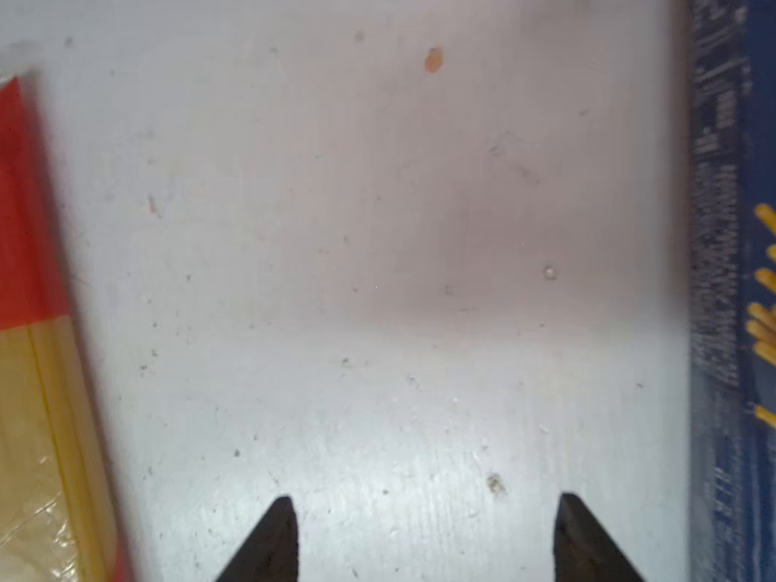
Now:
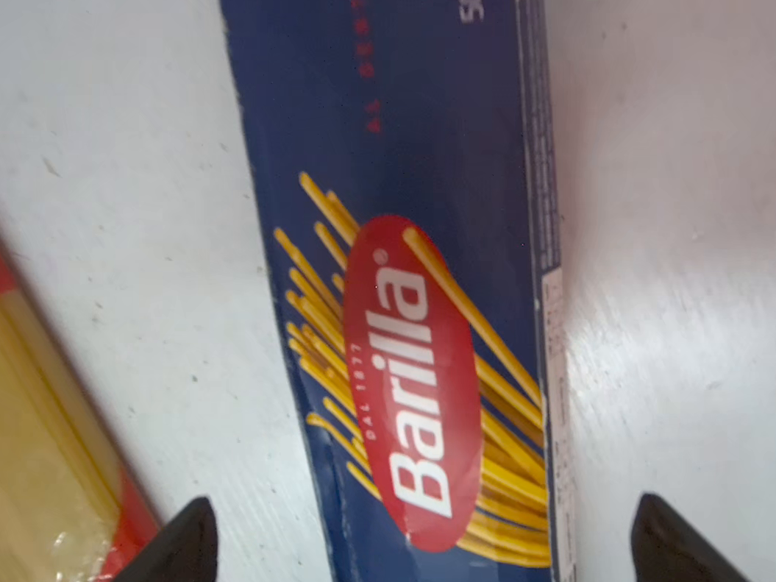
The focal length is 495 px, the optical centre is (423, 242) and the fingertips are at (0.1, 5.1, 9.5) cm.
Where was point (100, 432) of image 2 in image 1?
[107, 490]
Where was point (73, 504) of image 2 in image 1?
[58, 567]
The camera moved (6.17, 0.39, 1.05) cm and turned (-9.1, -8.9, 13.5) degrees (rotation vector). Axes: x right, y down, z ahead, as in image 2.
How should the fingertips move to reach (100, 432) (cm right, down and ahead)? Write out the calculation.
In image 1: (107, 490)
Lens distortion: small
With the camera's turn undone = (107, 490) rotated by (9.1, 8.9, -13.5) degrees = (270, 434)
Shift in x = 270 - 100 = 170 px
Pixels from centre = 270 - 423 = -153 px
Depth = (focal length · move right - pixels from centre · move ahead) / shift = (495 · 6.17 - (-153) · 1.05) / 170 = (3054.15 - (-160.65)) / 170 = 3214.8 / 170 = 18.9 cm
Right of the camera ≈ -12.3 cm
Down from the camera ≈ 6.8 cm
Offset = (right, down, depth) - fingertips = (-12.3, 6.8, 18.9) - (0.1, 5.1, 9.5) = (-12.4, 1.7, 9.4) cm
Would the fingertips close on that exact spot? no
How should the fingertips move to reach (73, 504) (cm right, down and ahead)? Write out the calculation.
In image 1: (58, 567)
Lens distortion: small
With the camera's turn undone = (58, 567) rotated by (9.1, 8.9, -13.5) degrees = (251, 498)
Shift in x = 251 - 73 = 178 px
Pixels from centre = 251 - 423 = -172 px
Depth = (focal length · move right - pixels from centre · move ahead) / shift = (495 · 6.17 - (-172) · 1.05) / 178 = (3054.15 - (-180.6)) / 178 = 3234.75 / 178 = 18.2 cm
Right of the camera ≈ -12.9 cm
Down from the camera ≈ 9.0 cm
Offset = (right, down, depth) - fingertips = (-12.9, 9.0, 18.2) - (0.1, 5.1, 9.5) = (-13.0, 3.9, 8.7) cm
Would the fingertips close on that exact spot? no
